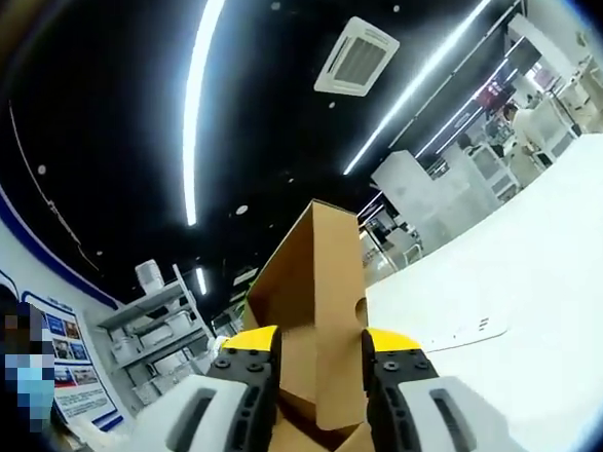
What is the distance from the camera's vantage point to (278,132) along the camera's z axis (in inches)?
98.21

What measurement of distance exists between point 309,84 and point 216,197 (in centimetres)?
190.2

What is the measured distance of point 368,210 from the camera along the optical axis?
5.172 metres

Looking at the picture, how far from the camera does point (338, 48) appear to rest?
1.530 m

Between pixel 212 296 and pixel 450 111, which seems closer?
pixel 450 111

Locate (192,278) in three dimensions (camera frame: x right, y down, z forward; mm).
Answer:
(-2380, 1125, 4181)

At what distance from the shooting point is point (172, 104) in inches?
55.03

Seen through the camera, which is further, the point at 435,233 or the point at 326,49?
the point at 326,49

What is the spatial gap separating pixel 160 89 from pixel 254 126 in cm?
118.3

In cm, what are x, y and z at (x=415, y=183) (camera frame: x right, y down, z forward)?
(268.3, -103.2, 455.5)

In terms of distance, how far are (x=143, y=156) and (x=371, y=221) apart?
15.768ft

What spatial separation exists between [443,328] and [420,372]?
31.8 cm

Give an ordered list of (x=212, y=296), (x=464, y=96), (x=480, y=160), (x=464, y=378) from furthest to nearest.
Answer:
(x=212, y=296) > (x=464, y=96) > (x=480, y=160) > (x=464, y=378)

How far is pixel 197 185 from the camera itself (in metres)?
2.441

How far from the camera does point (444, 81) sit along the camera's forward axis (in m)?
2.883

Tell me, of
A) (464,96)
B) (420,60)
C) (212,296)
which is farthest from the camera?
(212,296)

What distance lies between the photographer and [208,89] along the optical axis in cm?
151.1

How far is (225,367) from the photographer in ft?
0.216

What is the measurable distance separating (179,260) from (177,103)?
2.871 m

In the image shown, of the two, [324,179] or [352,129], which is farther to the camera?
[324,179]

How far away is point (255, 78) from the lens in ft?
5.501

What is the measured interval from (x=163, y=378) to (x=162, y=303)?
1036 millimetres

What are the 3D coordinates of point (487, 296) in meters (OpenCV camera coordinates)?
(0.303, 0.114, 0.243)
